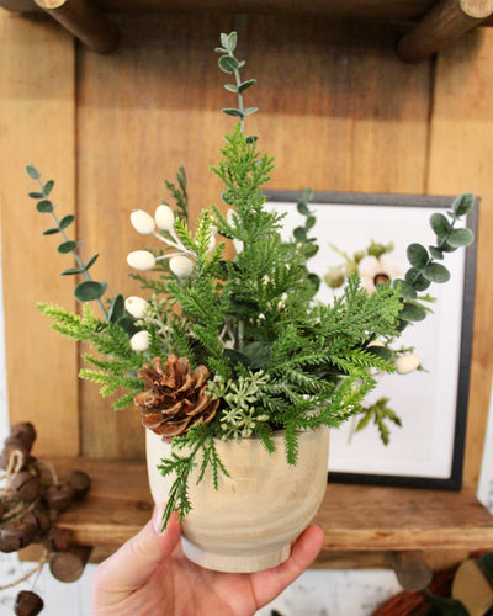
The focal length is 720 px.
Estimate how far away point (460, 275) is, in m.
0.539
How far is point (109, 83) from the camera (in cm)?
54.2
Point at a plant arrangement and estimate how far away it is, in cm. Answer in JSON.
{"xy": [238, 313], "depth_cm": 37.6}
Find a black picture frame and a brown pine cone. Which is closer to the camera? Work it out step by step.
Black picture frame: pixel (462, 297), depth ≈ 54.0 cm
Brown pine cone: pixel (174, 397), depth ≈ 33.3 cm
Comparison: 33.3 < 54.0
Answer: brown pine cone
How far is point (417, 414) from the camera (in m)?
0.548
